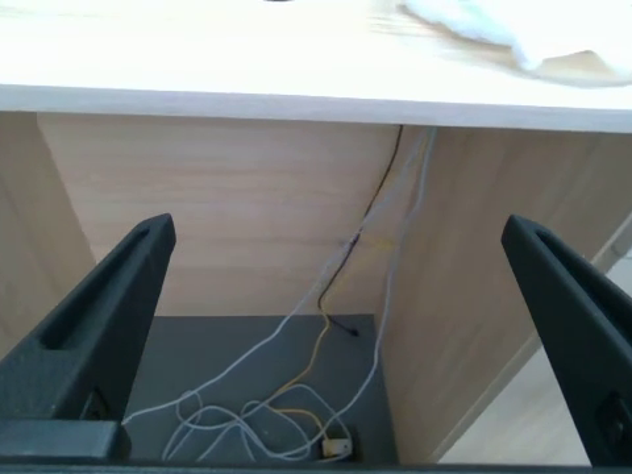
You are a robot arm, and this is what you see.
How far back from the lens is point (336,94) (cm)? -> 25.9
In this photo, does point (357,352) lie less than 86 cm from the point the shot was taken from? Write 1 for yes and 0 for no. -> 0
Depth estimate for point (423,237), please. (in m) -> 0.883
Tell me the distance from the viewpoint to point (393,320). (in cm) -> 107.7
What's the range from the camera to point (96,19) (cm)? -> 33.2
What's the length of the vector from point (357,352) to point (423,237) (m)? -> 0.438
